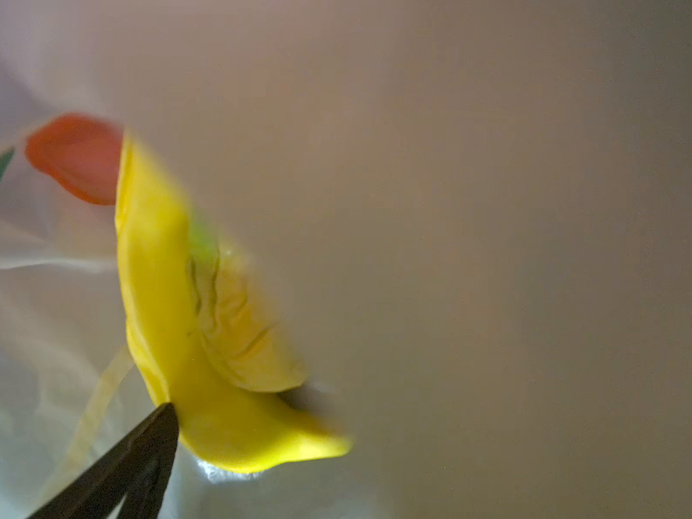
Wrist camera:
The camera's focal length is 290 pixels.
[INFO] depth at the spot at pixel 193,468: 4.9 in
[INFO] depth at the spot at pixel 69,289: 4.6 in
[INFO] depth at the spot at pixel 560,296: 4.9 in
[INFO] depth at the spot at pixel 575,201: 4.8 in
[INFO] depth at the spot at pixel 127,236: 3.7 in
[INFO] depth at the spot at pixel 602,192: 4.8 in
